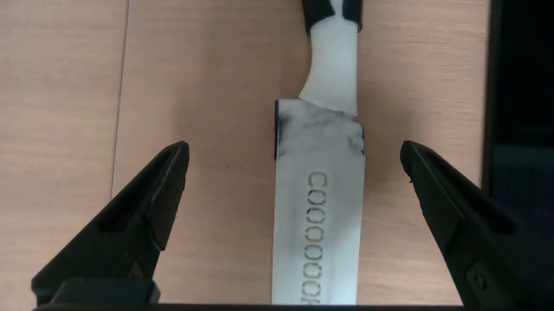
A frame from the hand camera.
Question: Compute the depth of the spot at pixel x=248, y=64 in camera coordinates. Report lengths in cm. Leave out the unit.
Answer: 16.4

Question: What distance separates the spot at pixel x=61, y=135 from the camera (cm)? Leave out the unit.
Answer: 17.0

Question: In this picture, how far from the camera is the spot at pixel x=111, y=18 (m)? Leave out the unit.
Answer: 0.172

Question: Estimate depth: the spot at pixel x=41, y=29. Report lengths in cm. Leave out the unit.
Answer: 17.5

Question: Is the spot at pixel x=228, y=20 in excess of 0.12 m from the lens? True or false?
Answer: true

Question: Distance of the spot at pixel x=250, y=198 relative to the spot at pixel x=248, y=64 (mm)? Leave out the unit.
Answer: 77

